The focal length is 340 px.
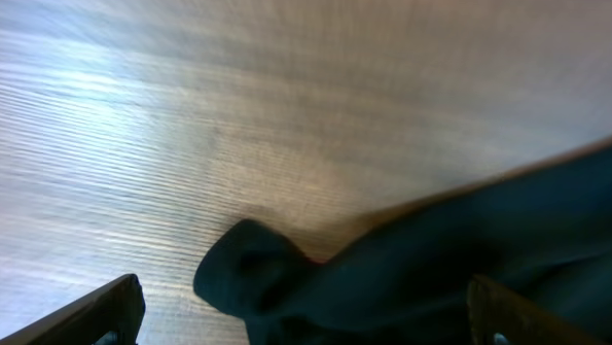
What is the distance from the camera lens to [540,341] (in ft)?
0.22

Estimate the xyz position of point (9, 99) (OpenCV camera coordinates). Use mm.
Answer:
(-143, -35, 160)

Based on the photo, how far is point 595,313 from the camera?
9.07 inches

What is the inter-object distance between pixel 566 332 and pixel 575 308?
0.22 metres

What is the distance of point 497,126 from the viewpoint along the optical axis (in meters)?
0.21

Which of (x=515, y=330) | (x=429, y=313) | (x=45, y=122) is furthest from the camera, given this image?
(x=429, y=313)

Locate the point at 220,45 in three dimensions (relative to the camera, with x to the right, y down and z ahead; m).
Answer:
(-0.045, -0.066, 0.175)

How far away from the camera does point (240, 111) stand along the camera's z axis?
0.18 m

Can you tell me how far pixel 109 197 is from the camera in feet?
0.56

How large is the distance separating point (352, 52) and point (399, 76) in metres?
0.03

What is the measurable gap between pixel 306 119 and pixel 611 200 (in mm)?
213

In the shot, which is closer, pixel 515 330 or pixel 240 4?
pixel 515 330

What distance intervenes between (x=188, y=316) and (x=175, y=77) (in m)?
0.13

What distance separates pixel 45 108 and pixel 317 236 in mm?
154

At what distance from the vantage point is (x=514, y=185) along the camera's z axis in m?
0.21

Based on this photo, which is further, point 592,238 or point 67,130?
point 592,238

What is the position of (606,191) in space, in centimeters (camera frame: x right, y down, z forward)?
(20.1, 1.2, 22.0)

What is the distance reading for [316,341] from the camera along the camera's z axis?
7.65 inches

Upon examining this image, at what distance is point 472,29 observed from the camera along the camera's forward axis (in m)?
0.20

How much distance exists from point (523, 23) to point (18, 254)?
1.025 ft

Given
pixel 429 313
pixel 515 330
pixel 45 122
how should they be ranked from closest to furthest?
pixel 515 330, pixel 45 122, pixel 429 313

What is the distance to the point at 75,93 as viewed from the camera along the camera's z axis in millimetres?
165

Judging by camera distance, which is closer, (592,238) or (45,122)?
(45,122)
